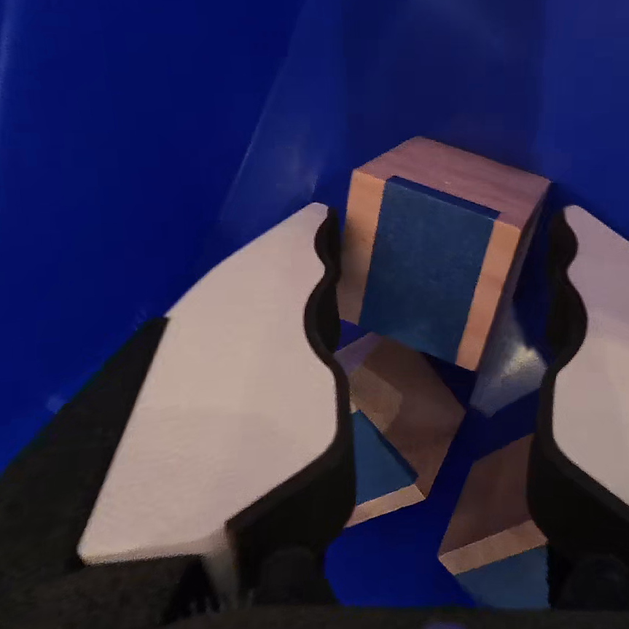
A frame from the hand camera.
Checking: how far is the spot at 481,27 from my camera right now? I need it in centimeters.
13.0
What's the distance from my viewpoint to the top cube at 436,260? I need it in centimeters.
12.2
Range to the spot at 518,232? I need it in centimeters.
11.0
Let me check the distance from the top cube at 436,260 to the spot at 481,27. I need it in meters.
0.060
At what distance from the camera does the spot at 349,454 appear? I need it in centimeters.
7.7
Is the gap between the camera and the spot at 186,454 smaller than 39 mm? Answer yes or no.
no
